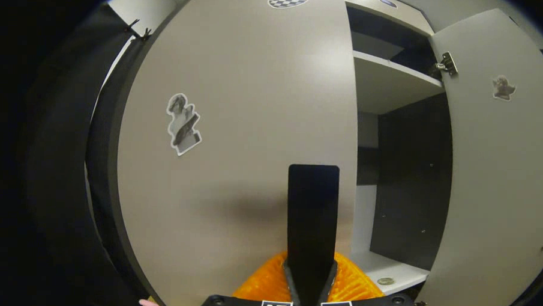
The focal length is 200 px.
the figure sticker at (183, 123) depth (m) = 0.166
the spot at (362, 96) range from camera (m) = 0.345
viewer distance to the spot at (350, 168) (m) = 0.169
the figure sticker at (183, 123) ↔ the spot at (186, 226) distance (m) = 0.107
